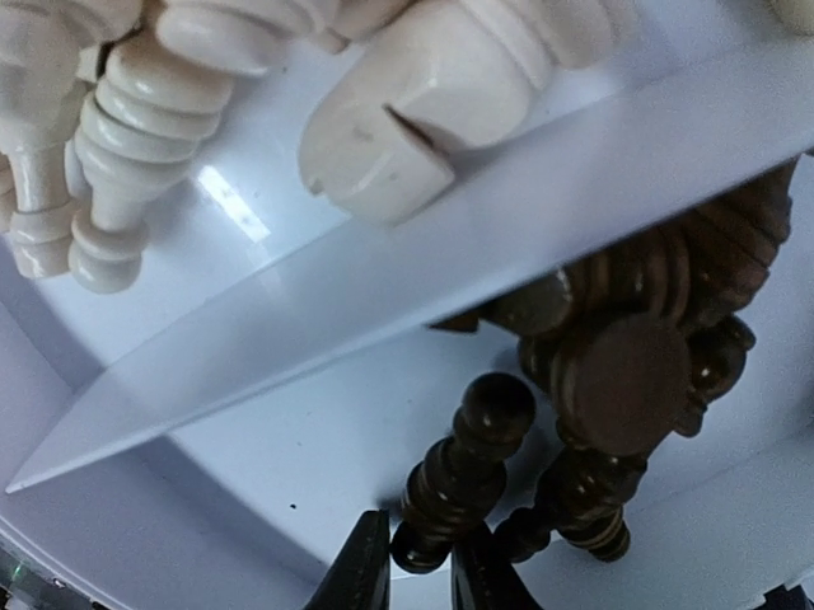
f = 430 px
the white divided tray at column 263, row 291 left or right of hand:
left
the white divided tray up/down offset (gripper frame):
up: 2.7 in
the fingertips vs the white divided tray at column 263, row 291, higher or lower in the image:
lower
